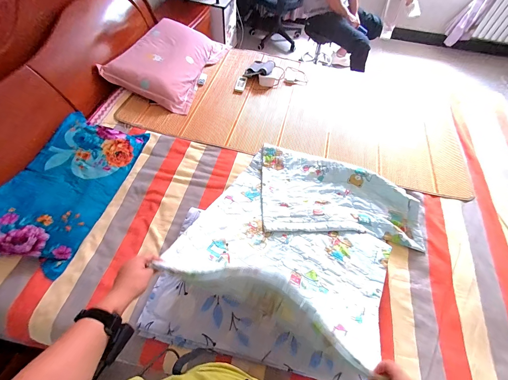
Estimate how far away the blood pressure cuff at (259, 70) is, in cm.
156.3
